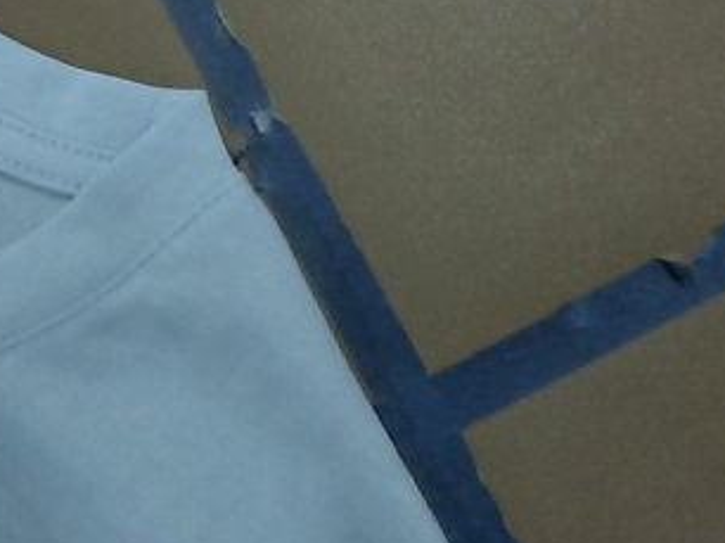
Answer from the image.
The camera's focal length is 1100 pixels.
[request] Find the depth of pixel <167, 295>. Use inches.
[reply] Somewhere near 7.5 inches.
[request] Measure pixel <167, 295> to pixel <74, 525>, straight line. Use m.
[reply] It's about 0.040 metres.
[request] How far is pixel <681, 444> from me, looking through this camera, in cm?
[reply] 17.6 centimetres.
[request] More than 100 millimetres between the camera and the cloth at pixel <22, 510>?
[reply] yes
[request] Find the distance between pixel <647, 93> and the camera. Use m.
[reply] 0.194 metres.
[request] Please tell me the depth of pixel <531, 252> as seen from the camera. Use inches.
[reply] 7.4 inches from the camera.
